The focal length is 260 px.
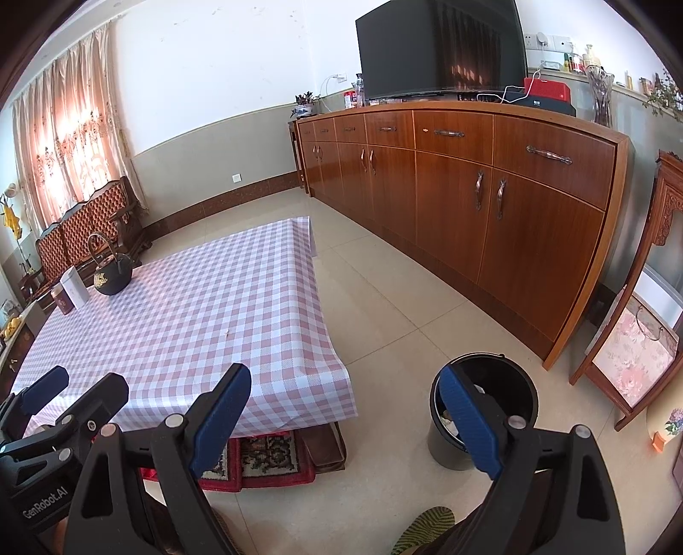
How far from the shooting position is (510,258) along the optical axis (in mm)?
724

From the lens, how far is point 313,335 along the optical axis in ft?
1.204

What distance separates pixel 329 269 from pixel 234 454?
0.975 meters

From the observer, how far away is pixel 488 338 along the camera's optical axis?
83.8 cm

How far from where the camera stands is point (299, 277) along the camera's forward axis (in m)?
0.471

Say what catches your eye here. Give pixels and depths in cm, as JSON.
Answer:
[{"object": "black bin", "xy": [514, 388], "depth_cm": 48.4}]

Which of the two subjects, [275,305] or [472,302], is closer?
[275,305]

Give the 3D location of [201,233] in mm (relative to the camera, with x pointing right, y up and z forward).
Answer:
(-1311, 555, 2116)

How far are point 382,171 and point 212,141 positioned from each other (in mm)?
2027

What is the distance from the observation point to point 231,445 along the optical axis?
535 millimetres

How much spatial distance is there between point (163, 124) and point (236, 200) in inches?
49.18

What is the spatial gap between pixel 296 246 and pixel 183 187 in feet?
8.238

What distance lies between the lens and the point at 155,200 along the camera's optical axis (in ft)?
7.026

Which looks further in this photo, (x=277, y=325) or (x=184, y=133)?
(x=184, y=133)

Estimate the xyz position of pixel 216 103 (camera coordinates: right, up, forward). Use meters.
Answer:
(-1.302, 1.934, 1.907)

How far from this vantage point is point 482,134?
2.015ft

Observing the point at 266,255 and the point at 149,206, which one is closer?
the point at 266,255

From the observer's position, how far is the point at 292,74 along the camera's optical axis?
6.700ft
